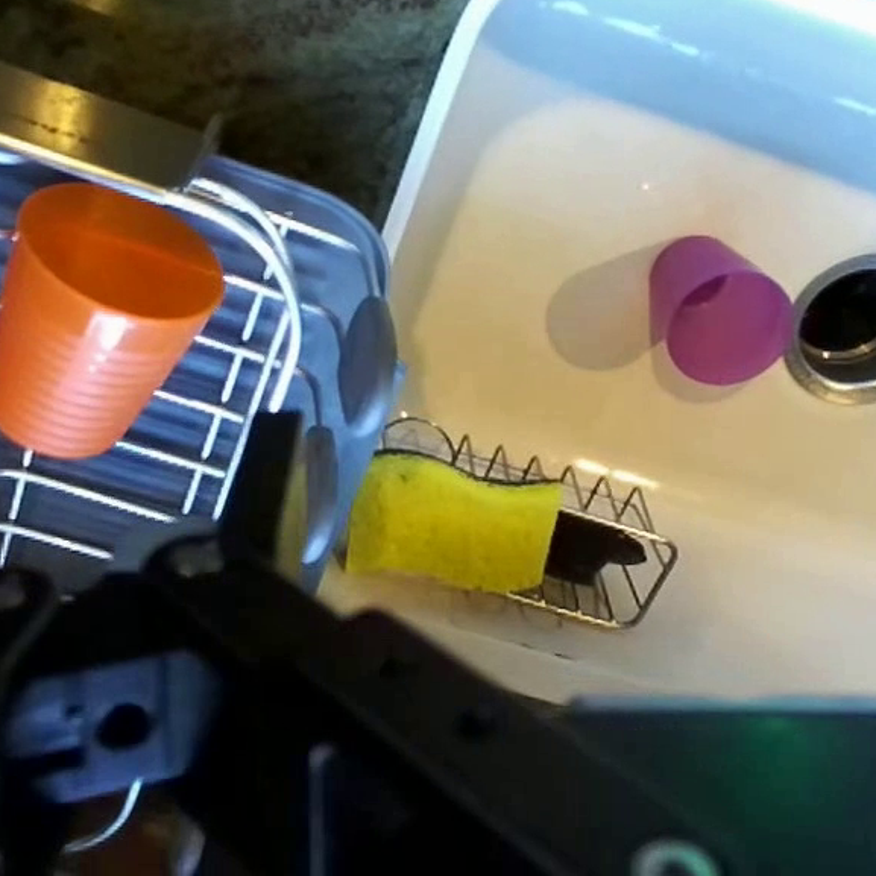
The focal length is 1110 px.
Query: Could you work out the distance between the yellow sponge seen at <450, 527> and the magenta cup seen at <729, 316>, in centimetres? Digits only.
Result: 22.0
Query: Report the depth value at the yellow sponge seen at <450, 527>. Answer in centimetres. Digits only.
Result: 63.3
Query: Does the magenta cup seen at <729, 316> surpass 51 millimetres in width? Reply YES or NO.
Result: YES
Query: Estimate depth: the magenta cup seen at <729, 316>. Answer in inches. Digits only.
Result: 27.1
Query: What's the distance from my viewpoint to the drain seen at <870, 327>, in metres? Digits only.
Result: 0.781
